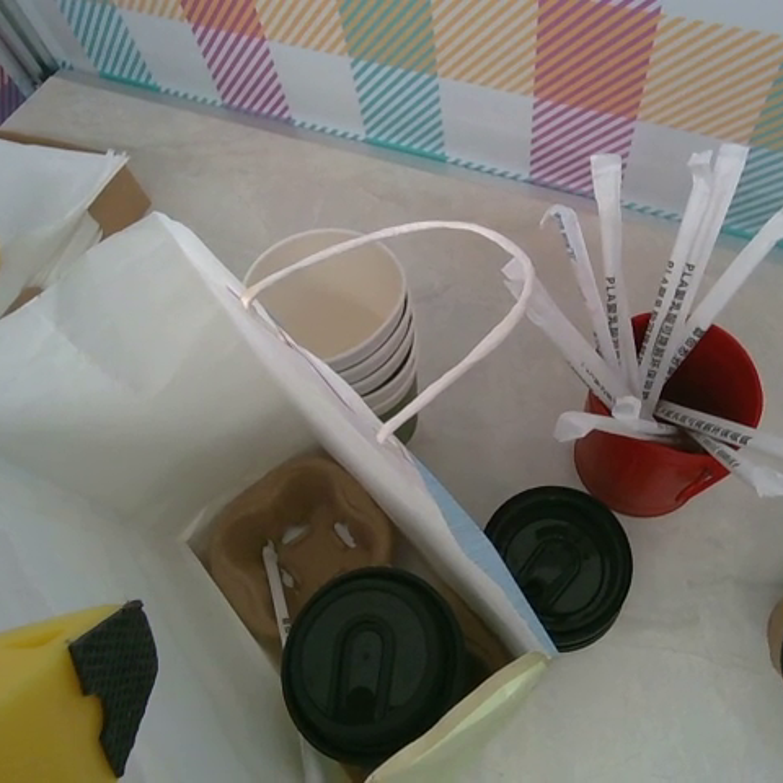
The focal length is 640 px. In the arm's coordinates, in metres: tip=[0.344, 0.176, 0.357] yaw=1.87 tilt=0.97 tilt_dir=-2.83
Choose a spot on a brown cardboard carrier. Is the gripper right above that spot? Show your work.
Brown cardboard carrier: at (292, 514)
Spot straight below the gripper: (475, 686)
Offset right in the picture ≈ -0.126 m
Offset up in the picture ≈ 0.131 m
Picture right, in the arm's axes = (cos(yaw), sin(yaw)) = (cos(1.87), sin(1.87)) = (-0.295, 0.956)
Picture up, in the arm's axes = (-sin(yaw), cos(yaw)) = (-0.956, -0.295)
Move = offset right * picture right + offset up * picture up = -0.126 * (-0.295, 0.956) + 0.131 * (-0.956, -0.295) = (-0.088, -0.159) m
Goal = tip + move = (0.344, 0.176) + (-0.088, -0.159) = (0.256, 0.017) m
Distance to move = sqrt((-0.088)^2 + (-0.159)^2) = 0.182 m
Lined up (within 0.02 m)? 0.182 >= 0.02, so no
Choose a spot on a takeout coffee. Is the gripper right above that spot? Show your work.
Takeout coffee: at (371, 661)
Spot straight below the gripper: (475, 686)
Offset right in the picture ≈ -0.050 m
Offset up in the picture ≈ 0.023 m
Picture right, in the arm's axes = (cos(yaw), sin(yaw)) = (cos(1.87), sin(1.87)) = (-0.295, 0.956)
Picture up, in the arm's axes = (-sin(yaw), cos(yaw)) = (-0.956, -0.295)
Move = offset right * picture right + offset up * picture up = -0.050 * (-0.295, 0.956) + 0.023 * (-0.956, -0.295) = (-0.007, -0.055) m
Goal = tip + move = (0.344, 0.176) + (-0.007, -0.055) = (0.337, 0.121) m
Distance to move = sqrt((-0.007)^2 + (-0.055)^2) = 0.055 m
Lined up (within 0.02 m)? 0.055 >= 0.02, so no
